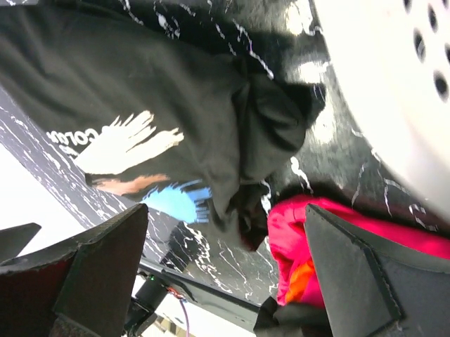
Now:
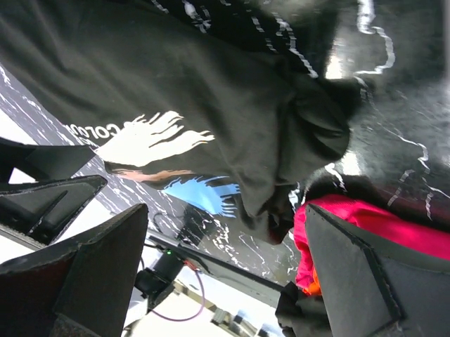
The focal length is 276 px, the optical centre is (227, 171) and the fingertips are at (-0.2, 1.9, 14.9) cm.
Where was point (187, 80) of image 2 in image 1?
[156, 79]
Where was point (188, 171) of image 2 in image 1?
[163, 176]
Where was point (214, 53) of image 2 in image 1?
[179, 52]
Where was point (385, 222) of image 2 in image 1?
[352, 220]
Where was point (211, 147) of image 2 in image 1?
[183, 149]
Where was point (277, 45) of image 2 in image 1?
[236, 48]
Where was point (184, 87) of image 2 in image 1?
[155, 86]
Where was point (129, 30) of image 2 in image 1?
[106, 35]
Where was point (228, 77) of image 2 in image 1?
[190, 72]
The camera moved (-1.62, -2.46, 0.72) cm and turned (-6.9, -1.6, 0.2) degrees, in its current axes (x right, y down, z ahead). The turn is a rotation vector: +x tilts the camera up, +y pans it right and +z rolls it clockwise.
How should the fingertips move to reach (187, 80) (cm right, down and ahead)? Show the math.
In image 1: (156, 79)
Lens distortion: small
Corrected for the turn = (156, 79) rotated by (6.9, 1.6, -0.2) degrees = (160, 41)
Disparity in y = 41 − 80 = -39 px
Pixels from centre = 41 − 171 = -130 px
Depth = (focal length × move down − pixels from centre × move ahead) ÷ disparity = (276 × (-2.46) − (-130) × 0.72) ÷ (-39) = (-678.96 − (-93.6)) ÷ (-39) = -585.36 ÷ (-39) = 15.0 cm
Right of the camera = (x − centre x) × depth ÷ focal length = (187 − 227) × 15.0 ÷ 276 = -2.2 cm
Down from the camera = (y − centre y) × depth ÷ focal length = (80 − 171) × 15.0 ÷ 276 = -4.9 cm
From the fingertips = (right, down, depth) − fingertips = (-2.2, -4.9, 15.0) − (-0.2, 1.9, 14.9) = (-2.0, -6.8, 0.1) cm
Between the fingers? no
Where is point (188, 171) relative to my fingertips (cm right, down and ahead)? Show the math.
In image 1: (163, 176)
Lens distortion: small
Corrected for the turn = (163, 176) rotated by (6.9, 1.6, -0.2) degrees = (171, 143)
Disparity in y = 143 − 171 = -28 px
Pixels from centre = 143 − 171 = -28 px
Depth = (focal length × move down − pixels from centre × move ahead) ÷ disparity = (276 × (-2.46) − (-28) × 0.72) ÷ (-28) = (-678.96 − (-20.16)) ÷ (-28) = -658.8 ÷ (-28) = 23.5 cm
Right of the camera = (x − centre x) × depth ÷ focal length = (188 − 227) × 23.5 ÷ 276 = -3.3 cm
Down from the camera = (y − centre y) × depth ÷ focal length = (171 − 171) × 23.5 ÷ 276 = 0.0 cm
From the fingertips = (right, down, depth) − fingertips = (-3.3, 0.0, 23.5) − (-0.2, 1.9, 14.9) = (-3.1, -1.9, 8.6) cm
Between the fingers? no
